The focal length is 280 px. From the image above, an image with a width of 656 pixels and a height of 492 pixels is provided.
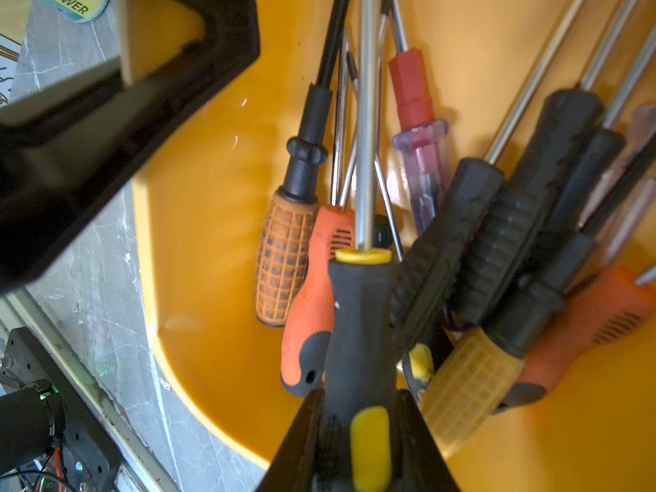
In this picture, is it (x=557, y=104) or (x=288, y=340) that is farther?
(x=288, y=340)

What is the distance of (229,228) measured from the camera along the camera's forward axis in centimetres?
12.6

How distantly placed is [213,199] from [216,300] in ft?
0.147

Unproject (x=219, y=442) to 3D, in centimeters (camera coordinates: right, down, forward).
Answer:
(-8.1, 13.9, 21.5)

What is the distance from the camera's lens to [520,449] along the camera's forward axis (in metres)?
0.105

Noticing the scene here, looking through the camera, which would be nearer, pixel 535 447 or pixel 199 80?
pixel 199 80

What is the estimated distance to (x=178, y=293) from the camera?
11.7cm

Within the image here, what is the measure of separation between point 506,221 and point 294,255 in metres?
0.083

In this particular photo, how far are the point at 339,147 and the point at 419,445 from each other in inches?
4.08

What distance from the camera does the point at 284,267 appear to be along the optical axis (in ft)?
0.409

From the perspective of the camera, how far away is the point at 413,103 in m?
0.100

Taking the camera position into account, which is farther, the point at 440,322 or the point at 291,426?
the point at 440,322

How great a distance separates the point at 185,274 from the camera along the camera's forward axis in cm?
11.6

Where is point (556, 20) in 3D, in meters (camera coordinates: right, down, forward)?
(0.074, -0.068, 0.084)

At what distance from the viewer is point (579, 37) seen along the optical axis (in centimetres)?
8.3

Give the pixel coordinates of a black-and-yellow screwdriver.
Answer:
(359, 324)

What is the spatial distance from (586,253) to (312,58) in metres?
0.120

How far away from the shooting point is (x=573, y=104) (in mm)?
75
